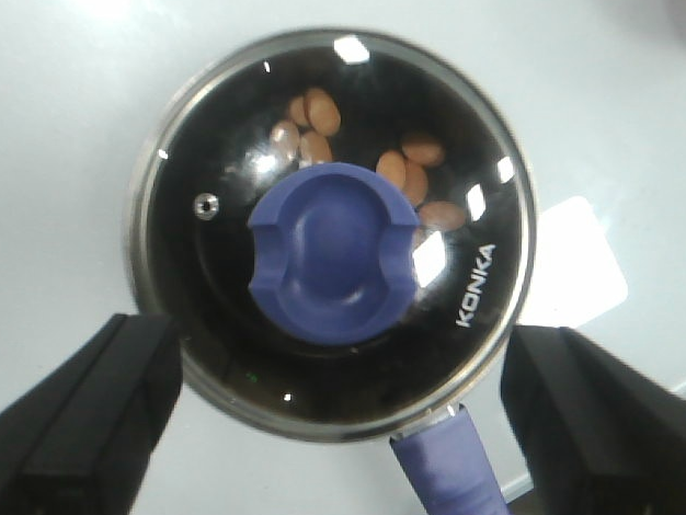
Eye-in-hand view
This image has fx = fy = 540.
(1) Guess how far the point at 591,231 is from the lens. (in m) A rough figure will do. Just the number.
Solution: 0.33
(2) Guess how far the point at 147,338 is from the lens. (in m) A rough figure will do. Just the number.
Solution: 0.09
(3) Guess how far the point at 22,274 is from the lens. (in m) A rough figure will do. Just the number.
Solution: 0.32
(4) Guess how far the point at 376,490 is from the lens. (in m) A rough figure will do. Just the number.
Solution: 0.34
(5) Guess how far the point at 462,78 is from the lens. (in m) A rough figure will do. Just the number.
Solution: 0.22
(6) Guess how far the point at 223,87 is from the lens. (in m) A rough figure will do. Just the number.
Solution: 0.23
